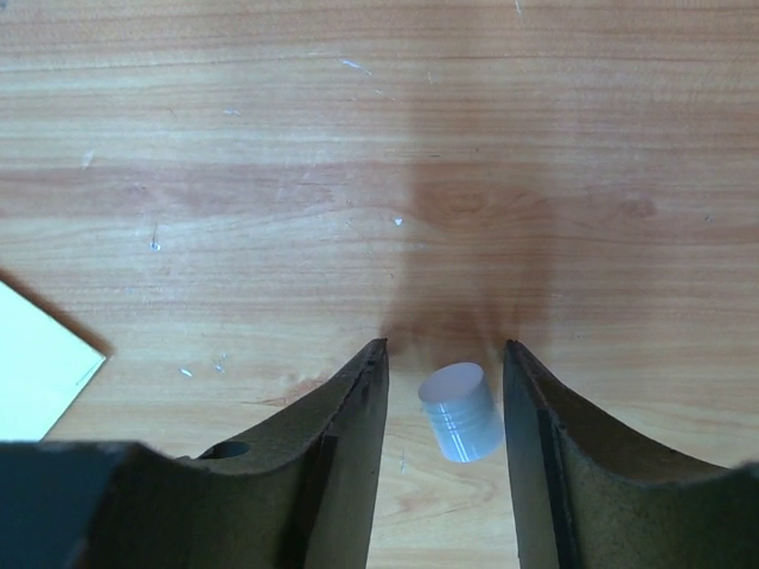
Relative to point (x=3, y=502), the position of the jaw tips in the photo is higher.
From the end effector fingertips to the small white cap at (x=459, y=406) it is 2 centimetres.
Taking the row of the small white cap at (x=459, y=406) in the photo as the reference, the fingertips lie above it.
